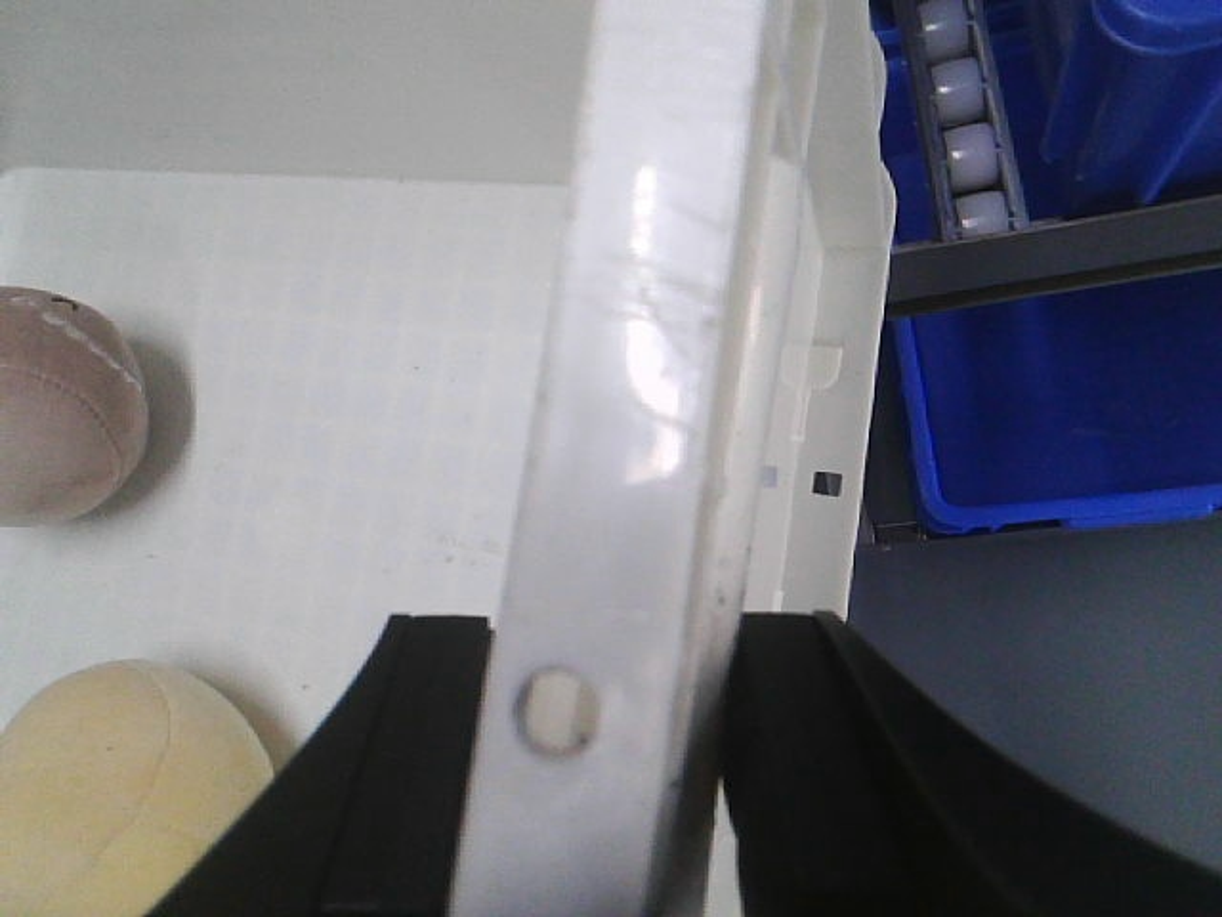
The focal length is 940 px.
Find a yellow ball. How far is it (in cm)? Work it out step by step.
Pixel: (73, 405)
Endpoints: (74, 302), (74, 516)
Size in pixels = 516 − 302 = 214 px
Actual size ≈ 7.4 cm
Distance = focal length × actual size / size in pixels = 940 × 7.4 / 214 = 32.5 cm
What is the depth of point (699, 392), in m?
0.075
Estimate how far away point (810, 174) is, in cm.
23.2
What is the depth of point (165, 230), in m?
0.378
